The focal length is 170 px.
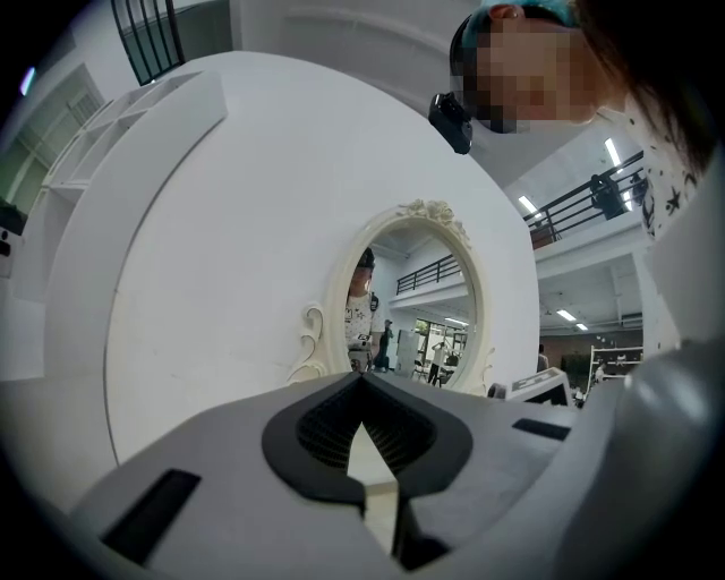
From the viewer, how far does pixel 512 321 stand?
0.58 metres

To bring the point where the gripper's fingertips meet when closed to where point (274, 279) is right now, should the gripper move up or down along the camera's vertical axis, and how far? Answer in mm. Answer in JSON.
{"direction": "up", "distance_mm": 79}

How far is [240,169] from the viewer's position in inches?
16.61

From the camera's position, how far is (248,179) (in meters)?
0.42

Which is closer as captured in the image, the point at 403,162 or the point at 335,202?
the point at 335,202

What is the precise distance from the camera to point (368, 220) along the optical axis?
1.491 feet

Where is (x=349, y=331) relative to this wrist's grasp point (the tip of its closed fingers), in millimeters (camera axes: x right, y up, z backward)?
(-37, -47, -297)

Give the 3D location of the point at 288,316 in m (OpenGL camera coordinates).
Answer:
(-0.166, -0.060, -0.369)

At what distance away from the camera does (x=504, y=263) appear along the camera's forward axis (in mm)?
640

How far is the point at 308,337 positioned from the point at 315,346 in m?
0.03

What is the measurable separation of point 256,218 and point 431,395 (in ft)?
1.70

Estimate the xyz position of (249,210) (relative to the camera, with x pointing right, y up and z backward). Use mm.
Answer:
(-311, 223, -402)

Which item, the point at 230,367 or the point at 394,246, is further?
the point at 394,246

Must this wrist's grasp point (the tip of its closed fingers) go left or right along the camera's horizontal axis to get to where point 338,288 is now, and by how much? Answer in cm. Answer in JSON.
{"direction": "left", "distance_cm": 6.1}

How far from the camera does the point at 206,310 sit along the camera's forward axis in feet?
1.14

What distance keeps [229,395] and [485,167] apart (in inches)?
223.59

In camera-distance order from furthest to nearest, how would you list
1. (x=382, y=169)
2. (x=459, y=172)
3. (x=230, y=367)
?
(x=459, y=172), (x=382, y=169), (x=230, y=367)

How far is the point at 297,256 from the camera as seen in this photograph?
15.59 inches

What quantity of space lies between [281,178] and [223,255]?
28.2 centimetres

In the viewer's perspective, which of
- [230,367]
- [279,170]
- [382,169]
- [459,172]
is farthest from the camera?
[459,172]

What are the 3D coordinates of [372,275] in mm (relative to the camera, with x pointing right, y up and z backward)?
(28, 39, -455)

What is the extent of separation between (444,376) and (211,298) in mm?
700

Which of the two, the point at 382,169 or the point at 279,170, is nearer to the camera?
the point at 279,170

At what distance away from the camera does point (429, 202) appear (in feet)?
1.66

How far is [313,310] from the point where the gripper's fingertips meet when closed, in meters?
0.28

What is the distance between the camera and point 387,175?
522 millimetres

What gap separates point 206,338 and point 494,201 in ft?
4.52
